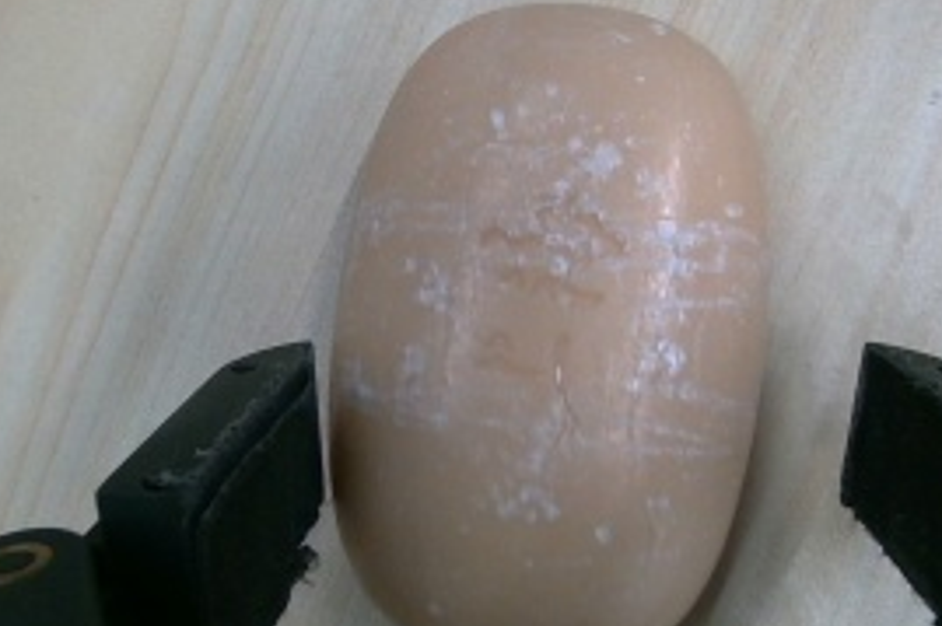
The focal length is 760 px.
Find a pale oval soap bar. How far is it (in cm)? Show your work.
Pixel: (548, 340)
Endpoints: (337, 337), (761, 337)
Size in pixels = 761 - 337 = 424 px
Physical size ≈ 5.5 cm
Distance from the camera = focal length · physical size / size in pixels = 760 · 5.5 / 424 = 9.9 cm
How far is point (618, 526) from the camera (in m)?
0.093
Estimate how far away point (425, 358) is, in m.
0.095
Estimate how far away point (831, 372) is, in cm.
11.9
